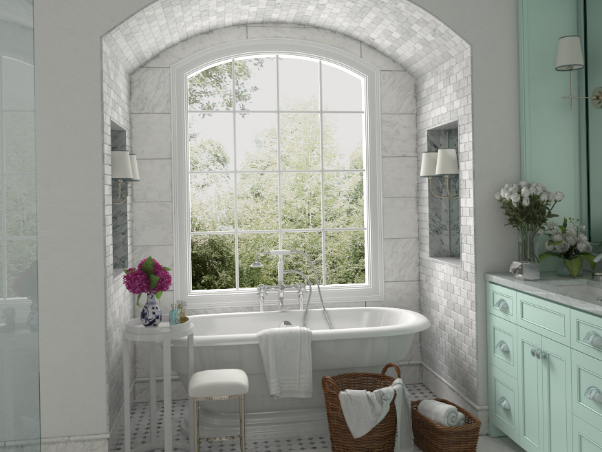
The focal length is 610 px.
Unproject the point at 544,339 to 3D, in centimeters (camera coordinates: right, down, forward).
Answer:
(141, 65, 353)

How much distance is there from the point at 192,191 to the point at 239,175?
0.83 meters

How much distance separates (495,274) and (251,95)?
691 cm

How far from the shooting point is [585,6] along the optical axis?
13.6 ft

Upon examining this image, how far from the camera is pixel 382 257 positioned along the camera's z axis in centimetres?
543

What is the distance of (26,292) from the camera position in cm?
259

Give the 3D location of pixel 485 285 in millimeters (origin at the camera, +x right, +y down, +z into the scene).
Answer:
(1301, 417, 4300)

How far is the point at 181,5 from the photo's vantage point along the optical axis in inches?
166

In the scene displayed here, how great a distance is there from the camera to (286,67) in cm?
1032

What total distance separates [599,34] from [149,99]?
3.48m

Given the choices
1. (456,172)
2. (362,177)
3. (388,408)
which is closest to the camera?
(388,408)

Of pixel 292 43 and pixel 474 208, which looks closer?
pixel 474 208

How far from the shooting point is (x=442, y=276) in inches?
194

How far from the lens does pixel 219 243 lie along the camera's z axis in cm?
1031

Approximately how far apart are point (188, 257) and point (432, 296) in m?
2.09

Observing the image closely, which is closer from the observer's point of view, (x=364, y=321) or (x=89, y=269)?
(x=89, y=269)

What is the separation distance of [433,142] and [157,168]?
7.70ft

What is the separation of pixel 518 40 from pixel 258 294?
278 centimetres

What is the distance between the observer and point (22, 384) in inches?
99.9

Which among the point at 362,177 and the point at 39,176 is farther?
the point at 362,177

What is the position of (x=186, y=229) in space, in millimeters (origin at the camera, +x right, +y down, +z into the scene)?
(-967, 27, 5196)

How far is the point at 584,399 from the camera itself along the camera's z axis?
10.4ft

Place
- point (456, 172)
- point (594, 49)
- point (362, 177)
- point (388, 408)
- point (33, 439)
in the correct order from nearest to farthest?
point (33, 439), point (388, 408), point (594, 49), point (456, 172), point (362, 177)
